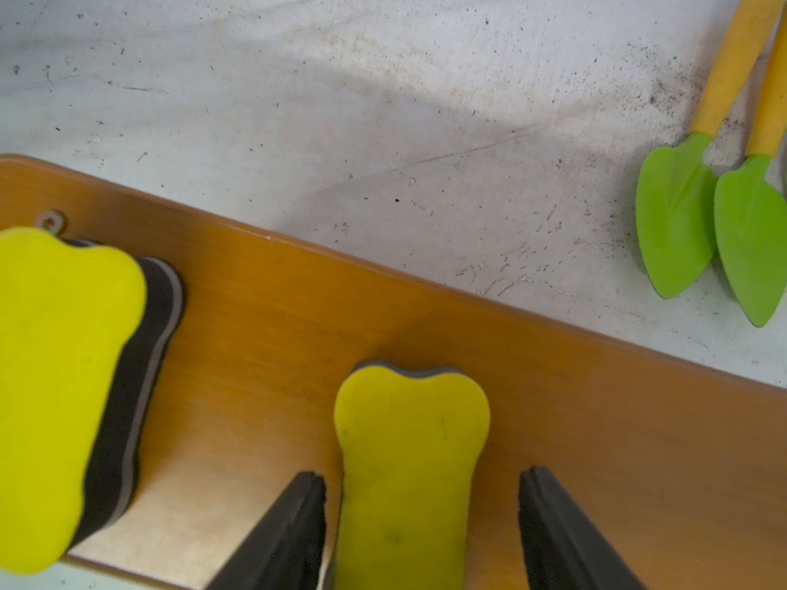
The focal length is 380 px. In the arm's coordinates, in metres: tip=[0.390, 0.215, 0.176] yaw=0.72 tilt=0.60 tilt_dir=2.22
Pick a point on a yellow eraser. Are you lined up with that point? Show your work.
Yellow eraser: pixel (410, 422)
Going straight down, the gripper lands at: (423, 491)
Gap right in the picture ≈ -0.004 m
Gap up in the picture ≈ 0.017 m
Picture right, in the arm's axes = (cos(yaw), sin(yaw)) = (cos(0.72), sin(0.72)) = (0.752, 0.659)
Picture up, in the arm's axes = (-sin(yaw), cos(yaw)) = (-0.659, 0.752)
Move = gap right × picture right + gap up × picture up = -0.004 × (0.752, 0.659) + 0.017 × (-0.659, 0.752) = (-0.014, 0.010) m
Target = tip + move = (0.390, 0.215) + (-0.014, 0.010) = (0.376, 0.225) m
Length of the move = √((-0.014)² + 0.010²) = 0.017 m
Lined up (within 0.02 m)? 0.017 < 0.02, so yes
